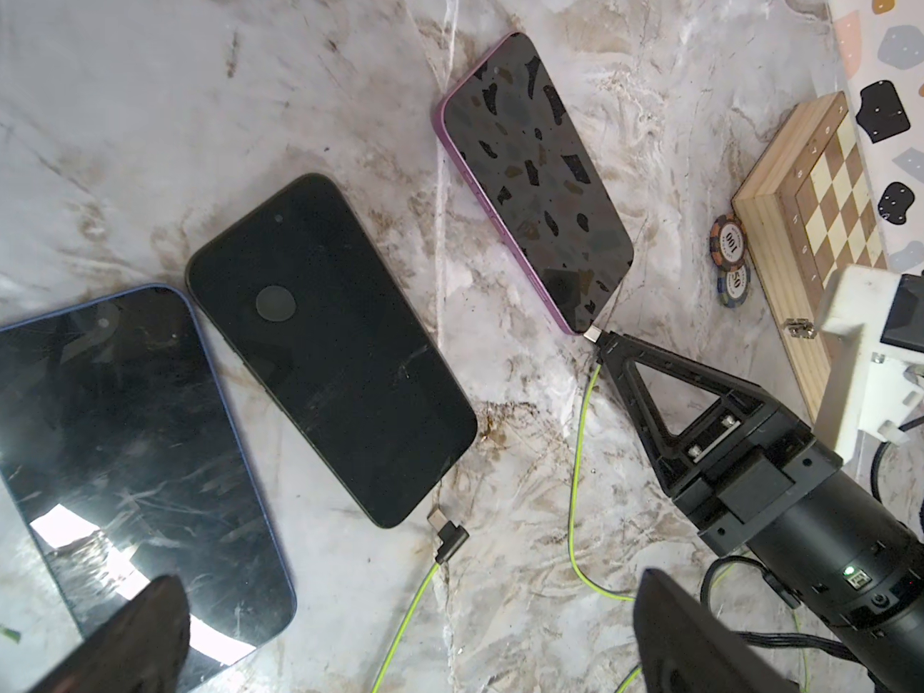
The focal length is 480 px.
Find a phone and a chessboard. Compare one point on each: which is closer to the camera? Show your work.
Phone: at (503, 122), depth ≈ 23.8 cm
Chessboard: at (802, 199), depth ≈ 34.4 cm
Depths: 23.8 < 34.4
Closer to the camera: phone
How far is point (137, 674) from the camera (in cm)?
7.6
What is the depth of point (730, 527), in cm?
21.8
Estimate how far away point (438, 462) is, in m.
0.236
